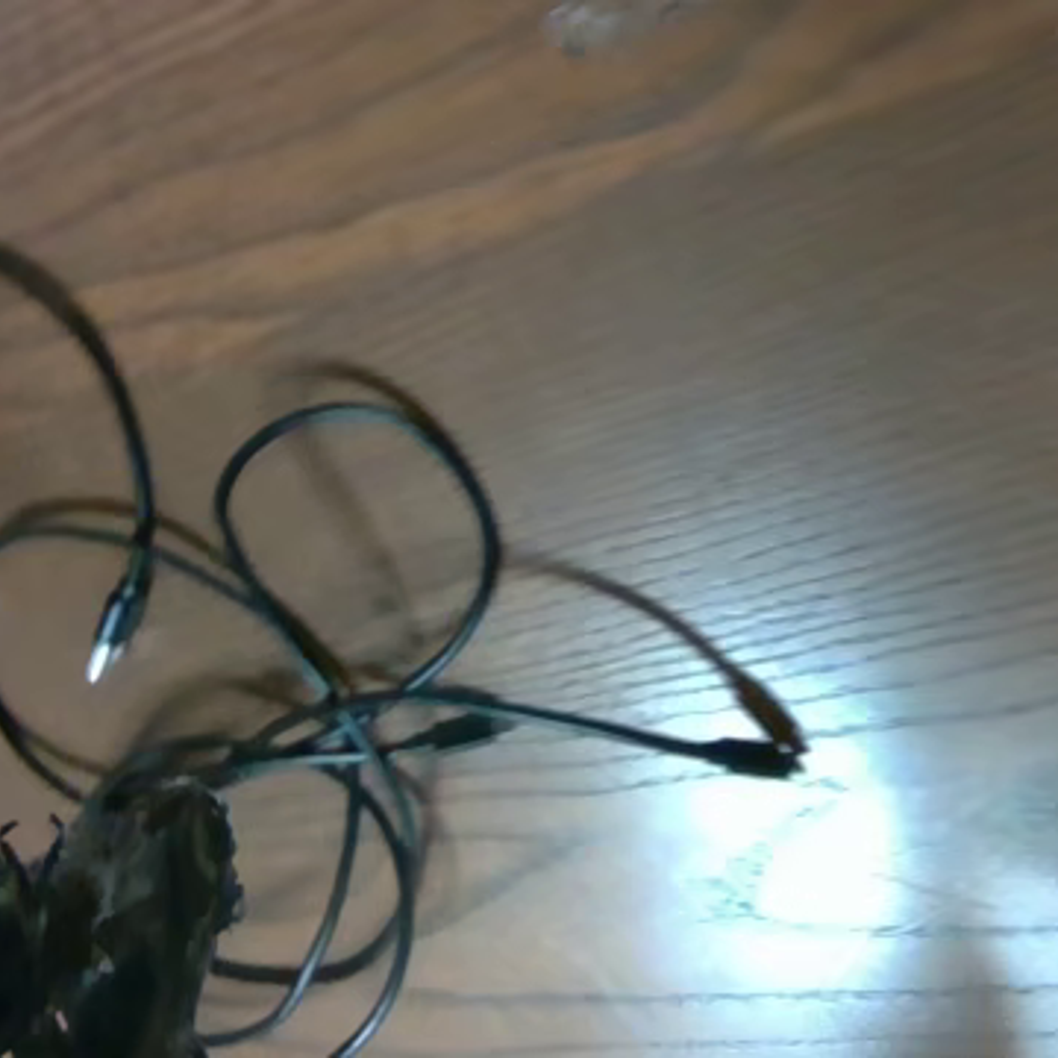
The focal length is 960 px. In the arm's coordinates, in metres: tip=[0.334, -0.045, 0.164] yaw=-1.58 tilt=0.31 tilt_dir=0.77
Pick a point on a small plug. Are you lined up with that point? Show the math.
Small plug: at (121, 618)
Where the gripper would land: (812, 521)
Gap right in the picture ≈ -0.228 m
Gap up in the picture ≈ -0.044 m
Picture right, in the arm's axes = (cos(yaw), sin(yaw)) = (cos(-1.58), sin(-1.58)) = (-0.009, -1.000)
Picture up, in the arm's axes = (-sin(yaw), cos(yaw)) = (1.000, -0.009)
Move = gap right × picture right + gap up × picture up = -0.228 × (-0.009, -1.000) + (-0.044) × (1.000, -0.009) = (-0.042, 0.228) m
Goal = tip + move = (0.334, -0.045) + (-0.042, 0.228) = (0.292, 0.183) m
Length of the move = √((-0.042)² + 0.228²) = 0.232 m
Lined up (within 0.02 m)? 0.232 ≥ 0.02, so no
